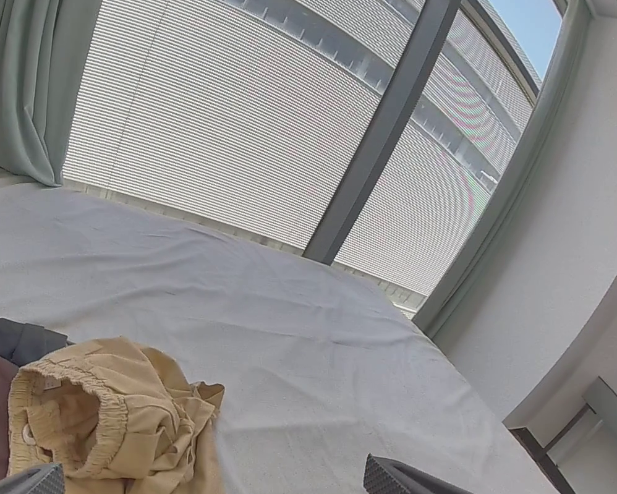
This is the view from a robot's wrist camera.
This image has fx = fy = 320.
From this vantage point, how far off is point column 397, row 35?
Approximately 1527 mm.
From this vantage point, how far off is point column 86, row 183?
Approximately 1061 mm.
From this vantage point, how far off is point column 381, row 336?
Approximately 1172 mm.
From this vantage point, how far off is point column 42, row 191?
Approximately 815 mm.
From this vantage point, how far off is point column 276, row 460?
Approximately 428 mm.
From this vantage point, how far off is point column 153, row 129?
Approximately 1137 mm.
